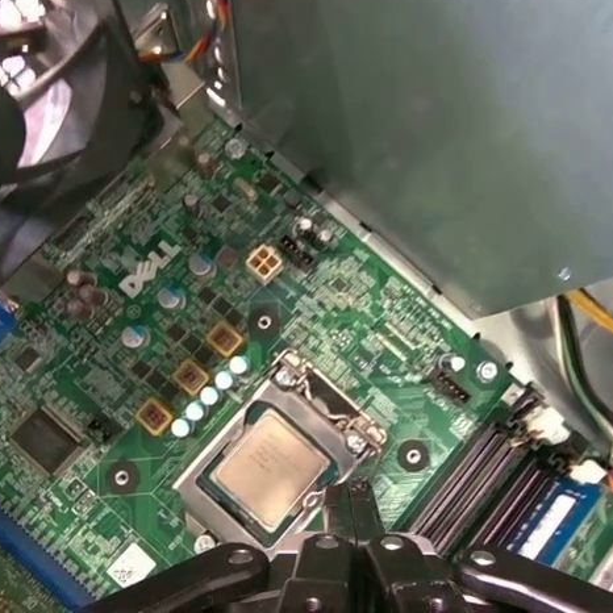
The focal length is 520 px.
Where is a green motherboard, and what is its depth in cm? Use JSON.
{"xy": [190, 265], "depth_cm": 19.3}
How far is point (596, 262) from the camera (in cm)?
12.8
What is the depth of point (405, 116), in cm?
13.6
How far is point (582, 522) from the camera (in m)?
0.167
